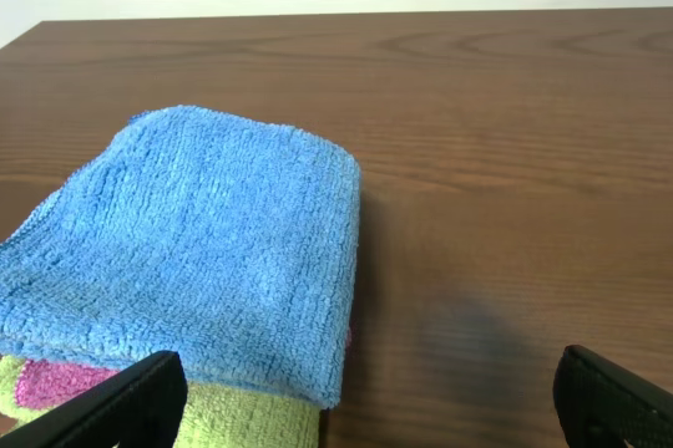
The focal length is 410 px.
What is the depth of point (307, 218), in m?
0.183
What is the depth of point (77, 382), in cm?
16.2
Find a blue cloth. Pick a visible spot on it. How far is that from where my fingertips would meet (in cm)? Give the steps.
Where the fingertips would meet: pixel (358, 368), depth ~ 9.5 cm
Blue cloth: pixel (182, 254), depth ~ 16.6 cm
Ahead = object depth - fingertip depth = 16.6 - 9.5 = 7.1 cm
Right of the fingertips ~ -7.3 cm
Down from the fingertips ~ -2.2 cm
Distance = sqrt(ahead**2 + right**2 + down**2) = sqrt(7.1**2 + (-7.3)**2 + (-2.2)**2) = 10.4 cm
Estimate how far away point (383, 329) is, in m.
0.235
